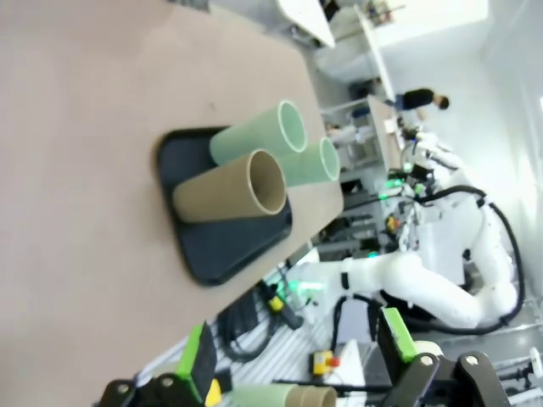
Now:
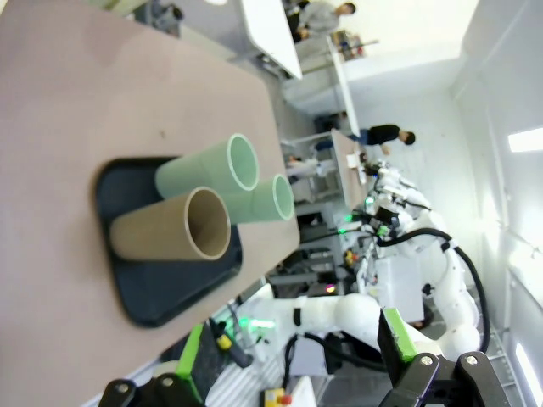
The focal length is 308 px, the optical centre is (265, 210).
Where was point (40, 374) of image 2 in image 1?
[110, 335]
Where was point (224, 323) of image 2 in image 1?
[276, 285]
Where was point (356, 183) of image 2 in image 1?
[395, 148]
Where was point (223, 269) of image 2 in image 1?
[276, 230]
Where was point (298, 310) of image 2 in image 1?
[345, 274]
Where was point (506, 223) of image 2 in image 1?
[542, 187]
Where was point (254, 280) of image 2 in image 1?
[302, 242]
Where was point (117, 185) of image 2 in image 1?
[176, 155]
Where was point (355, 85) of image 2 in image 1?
[387, 50]
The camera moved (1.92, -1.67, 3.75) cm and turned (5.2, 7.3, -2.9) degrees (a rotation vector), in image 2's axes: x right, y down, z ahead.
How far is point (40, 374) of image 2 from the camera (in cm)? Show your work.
In image 1: (110, 335)
Lens distortion: too large to triangulate
Depth by eye: about 25.5 cm
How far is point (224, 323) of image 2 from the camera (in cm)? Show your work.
In image 1: (276, 285)
Lens distortion: too large to triangulate
Depth by eye: about 74.5 cm
